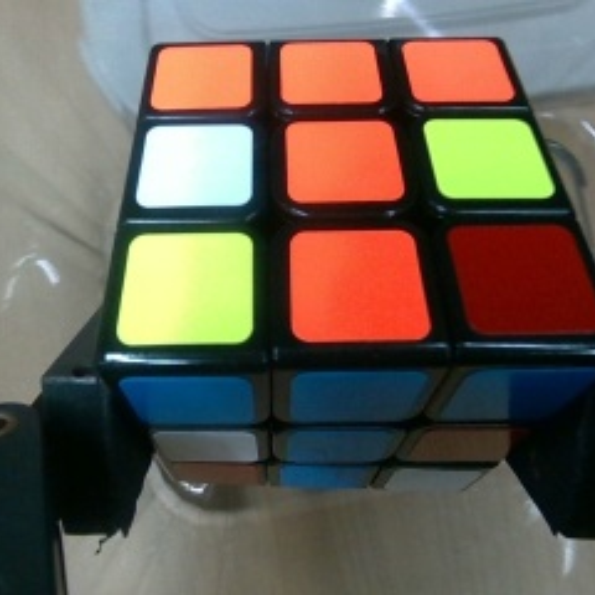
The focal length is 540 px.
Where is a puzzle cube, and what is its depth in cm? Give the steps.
Location: (355, 249)
Edges: (112, 265), (593, 265)
Span in pixels = 593 - 112 = 481 px
Real span ~ 6.4 cm
Depth = focal length * real span / span in pixels = 540 * 6.4 / 481 = 7.2 cm
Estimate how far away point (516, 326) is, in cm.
6.6
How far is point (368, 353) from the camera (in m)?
0.065
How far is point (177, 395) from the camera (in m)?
0.071
